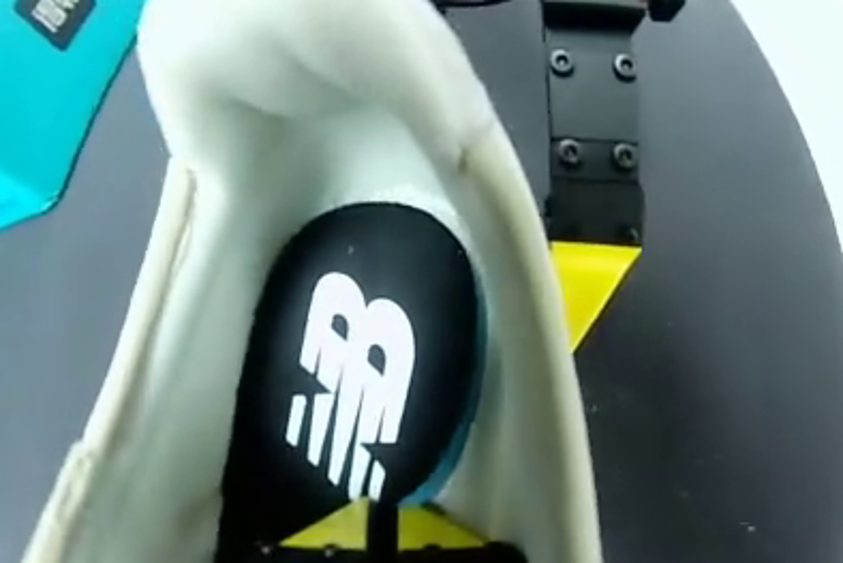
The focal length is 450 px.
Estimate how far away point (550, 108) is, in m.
0.082
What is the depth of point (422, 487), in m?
0.101
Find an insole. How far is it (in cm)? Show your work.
Position in the image: (360, 375)
Endpoints: (247, 360), (475, 397)
Apparent size = √((475 - 247)² + (397 - 360)²) = 231 px
Actual size ≈ 5.5 cm
Distance = focal length · actual size / apparent size = 450 · 5.5 / 231 = 10.7 cm
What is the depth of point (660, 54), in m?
0.144
